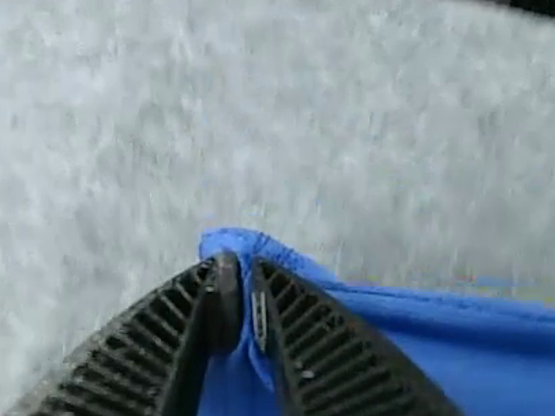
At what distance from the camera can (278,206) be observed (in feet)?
0.823

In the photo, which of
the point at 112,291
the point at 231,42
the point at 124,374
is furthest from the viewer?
the point at 231,42

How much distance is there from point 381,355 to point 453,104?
19.7 centimetres

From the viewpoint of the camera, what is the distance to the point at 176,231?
247mm

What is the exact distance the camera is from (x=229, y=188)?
9.99 inches

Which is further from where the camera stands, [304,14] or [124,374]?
[304,14]

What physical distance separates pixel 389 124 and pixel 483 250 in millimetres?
65

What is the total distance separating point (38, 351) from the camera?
0.753 feet

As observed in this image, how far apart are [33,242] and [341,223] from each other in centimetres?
12.2

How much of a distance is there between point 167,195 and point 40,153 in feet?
0.187

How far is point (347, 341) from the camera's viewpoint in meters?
0.101

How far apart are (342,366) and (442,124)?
0.192 meters

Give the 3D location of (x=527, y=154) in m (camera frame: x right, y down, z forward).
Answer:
(0.104, -0.022, 0.261)

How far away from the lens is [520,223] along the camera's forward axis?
0.819ft

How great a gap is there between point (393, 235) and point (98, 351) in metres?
0.166

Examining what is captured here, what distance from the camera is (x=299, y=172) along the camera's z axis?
0.258 meters

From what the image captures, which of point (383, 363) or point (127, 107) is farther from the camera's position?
point (127, 107)

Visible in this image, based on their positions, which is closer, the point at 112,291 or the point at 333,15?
the point at 112,291

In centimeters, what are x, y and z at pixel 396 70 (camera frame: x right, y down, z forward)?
(5.3, -6.2, 27.7)

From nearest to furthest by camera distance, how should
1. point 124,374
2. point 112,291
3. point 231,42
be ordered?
1. point 124,374
2. point 112,291
3. point 231,42

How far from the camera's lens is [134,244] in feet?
0.802

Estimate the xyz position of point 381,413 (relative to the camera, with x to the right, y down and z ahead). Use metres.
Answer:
(0.014, 0.028, 0.087)

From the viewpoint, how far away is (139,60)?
27.6cm
